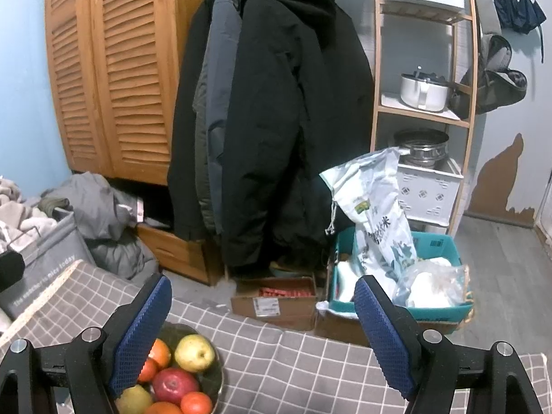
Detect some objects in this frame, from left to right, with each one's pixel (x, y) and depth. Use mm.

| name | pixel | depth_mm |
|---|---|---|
| orange fruit | [150, 369] | 355 |
| orange fruit | [160, 352] | 404 |
| red apple | [170, 384] | 341 |
| yellow pear | [194, 353] | 365 |
| cardboard box | [299, 314] | 825 |
| cardboard box | [328, 325] | 609 |
| white plastic bag | [365, 187] | 576 |
| white cooking pot | [419, 90] | 639 |
| white storage box | [427, 195] | 698 |
| teal plastic basket | [427, 245] | 706 |
| white plastic bag | [432, 283] | 550 |

